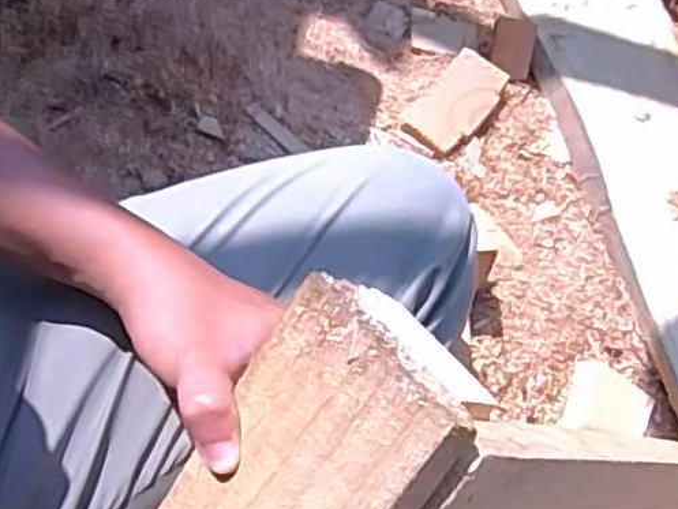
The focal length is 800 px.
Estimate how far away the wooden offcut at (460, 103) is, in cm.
75.6
